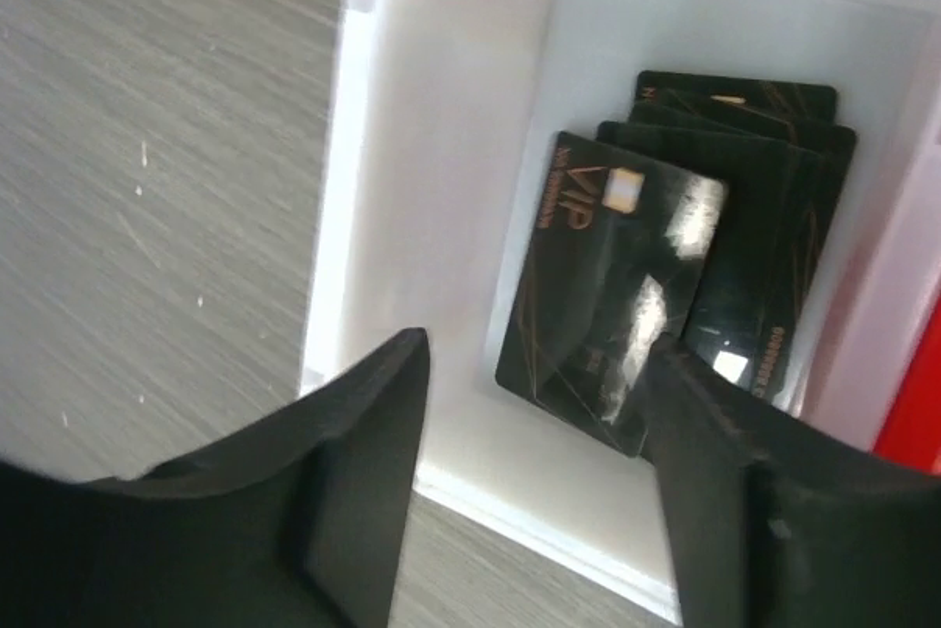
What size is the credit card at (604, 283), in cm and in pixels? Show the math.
Actual size ≈ 8.4 cm
Opposite edges: (562, 417), (645, 156)
Apparent size = √((645 − 562)² + (417 − 156)²) = 274 px
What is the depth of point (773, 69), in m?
0.174
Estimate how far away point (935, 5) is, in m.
0.154
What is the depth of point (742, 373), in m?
0.193
